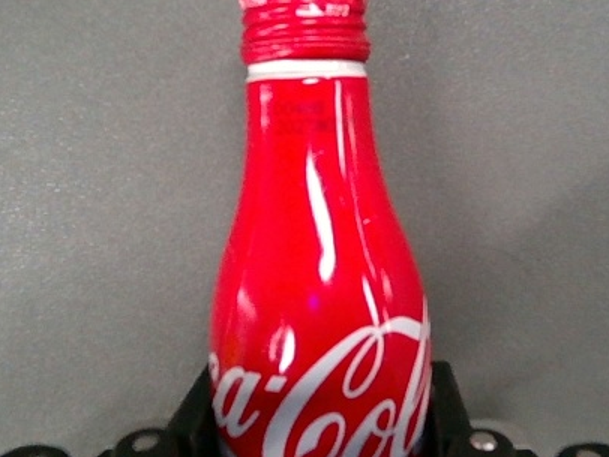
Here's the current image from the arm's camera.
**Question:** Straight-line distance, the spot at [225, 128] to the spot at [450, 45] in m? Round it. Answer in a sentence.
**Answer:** The spot at [225, 128] and the spot at [450, 45] are 0.06 m apart.

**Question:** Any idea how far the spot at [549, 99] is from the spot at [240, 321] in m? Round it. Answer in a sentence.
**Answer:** The distance of the spot at [549, 99] from the spot at [240, 321] is about 0.10 m.

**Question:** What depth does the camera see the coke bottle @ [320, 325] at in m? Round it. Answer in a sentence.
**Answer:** The camera is separated from the coke bottle @ [320, 325] by 0.11 m.

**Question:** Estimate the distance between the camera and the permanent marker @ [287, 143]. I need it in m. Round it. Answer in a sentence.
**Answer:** I can't tell, because I don't see any permanent marker.

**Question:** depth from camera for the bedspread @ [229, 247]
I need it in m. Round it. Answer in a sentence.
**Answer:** I'd need a view that shows the bedspread, and this one doesn't.

